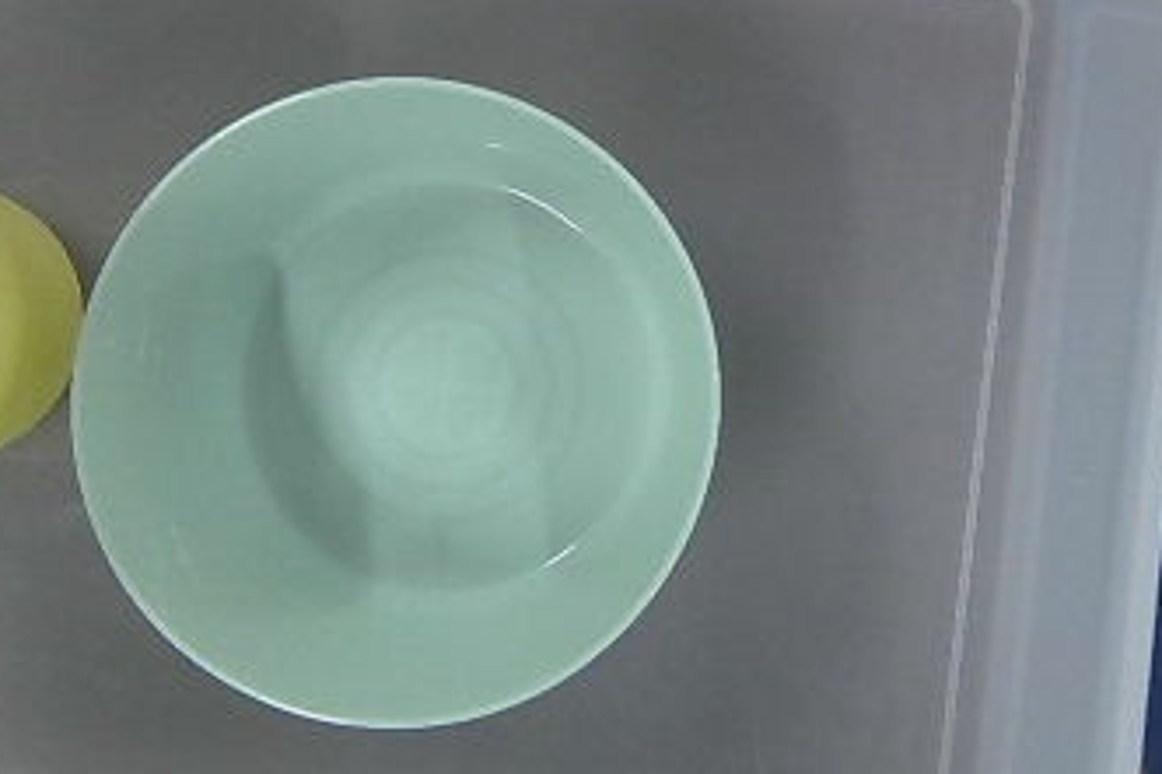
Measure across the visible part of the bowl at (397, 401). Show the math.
True span: about 11.9 cm
Opposite edges: (395, 78), (395, 726)
Span in pixels = 726 - 78 = 648 px
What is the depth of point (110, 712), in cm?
34.3
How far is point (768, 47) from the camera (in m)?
0.352
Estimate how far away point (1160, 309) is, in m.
0.252
